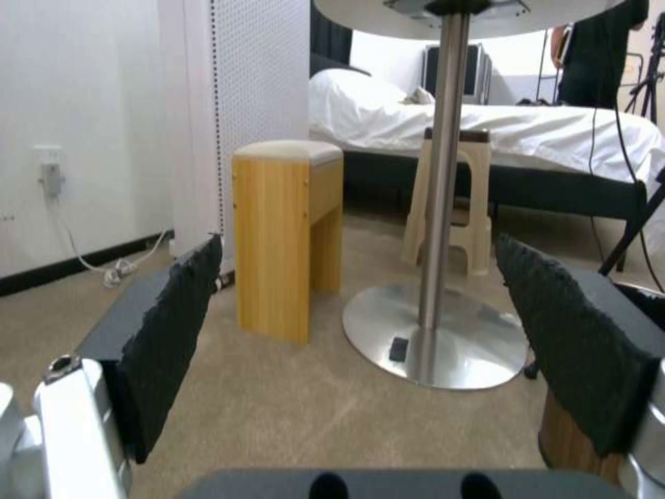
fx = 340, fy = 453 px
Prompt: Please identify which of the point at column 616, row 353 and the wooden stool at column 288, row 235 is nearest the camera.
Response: The closer one is the point at column 616, row 353.

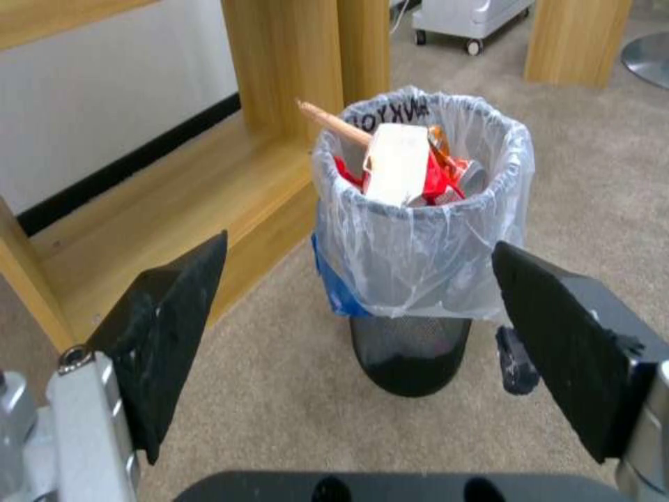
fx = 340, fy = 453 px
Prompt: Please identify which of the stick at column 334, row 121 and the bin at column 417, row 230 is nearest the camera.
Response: The closer one is the bin.

